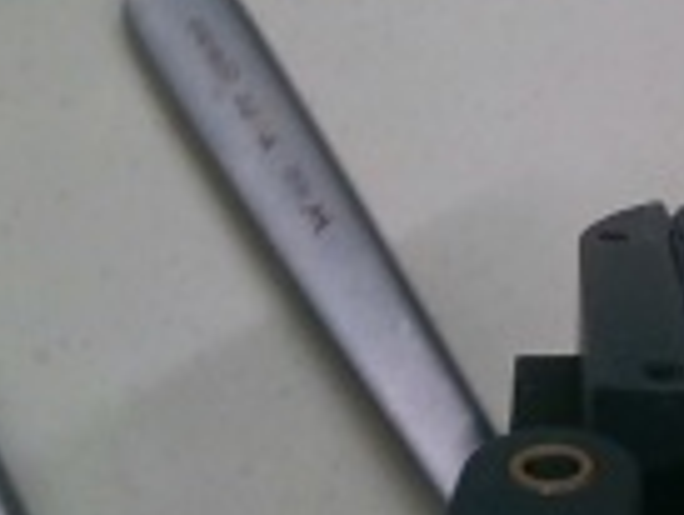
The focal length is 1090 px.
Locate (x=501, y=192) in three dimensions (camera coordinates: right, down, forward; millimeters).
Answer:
(19, -8, 126)

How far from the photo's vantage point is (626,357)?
0.078 metres

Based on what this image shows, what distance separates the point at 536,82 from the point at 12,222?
62 mm

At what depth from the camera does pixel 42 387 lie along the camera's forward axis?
0.111 metres

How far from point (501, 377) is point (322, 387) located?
19mm

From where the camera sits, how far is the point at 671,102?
0.446 ft

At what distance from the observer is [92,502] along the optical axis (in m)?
0.106

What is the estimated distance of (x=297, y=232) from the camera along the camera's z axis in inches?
4.75

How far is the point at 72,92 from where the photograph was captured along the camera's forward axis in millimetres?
125

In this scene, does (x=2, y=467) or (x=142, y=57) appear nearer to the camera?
(x=2, y=467)

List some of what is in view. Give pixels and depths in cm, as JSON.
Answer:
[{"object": "fork", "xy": [327, 252], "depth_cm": 12.0}]

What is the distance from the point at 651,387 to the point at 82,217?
67 millimetres

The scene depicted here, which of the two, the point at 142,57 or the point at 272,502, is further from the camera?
the point at 142,57

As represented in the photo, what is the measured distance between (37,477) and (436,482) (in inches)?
1.47

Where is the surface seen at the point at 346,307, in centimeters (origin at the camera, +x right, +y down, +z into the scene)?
(0.1, 0.5, 11.8)

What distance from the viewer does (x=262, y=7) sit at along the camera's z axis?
133mm

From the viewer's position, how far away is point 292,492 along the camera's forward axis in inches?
4.28
